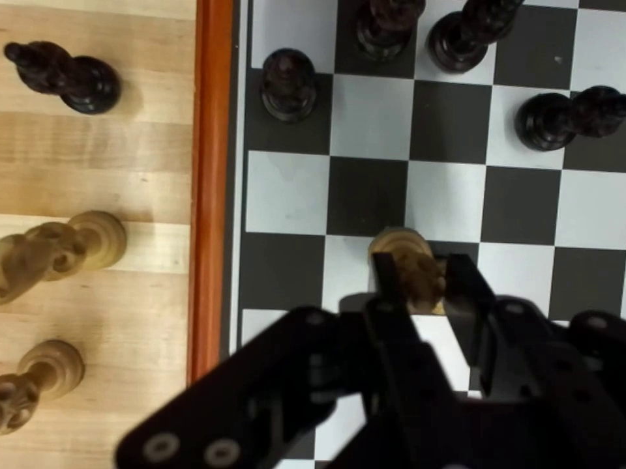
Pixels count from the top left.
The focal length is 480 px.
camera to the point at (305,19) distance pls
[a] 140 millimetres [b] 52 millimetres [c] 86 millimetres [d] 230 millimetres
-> [d] 230 millimetres
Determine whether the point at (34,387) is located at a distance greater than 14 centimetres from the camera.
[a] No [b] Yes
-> [b] Yes
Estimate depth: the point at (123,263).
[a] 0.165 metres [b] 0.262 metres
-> [b] 0.262 metres
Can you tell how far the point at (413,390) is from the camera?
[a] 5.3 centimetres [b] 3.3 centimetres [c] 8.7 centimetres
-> [c] 8.7 centimetres
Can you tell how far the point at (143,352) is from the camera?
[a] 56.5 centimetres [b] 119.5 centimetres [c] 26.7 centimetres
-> [c] 26.7 centimetres
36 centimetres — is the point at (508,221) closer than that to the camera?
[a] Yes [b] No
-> [a] Yes
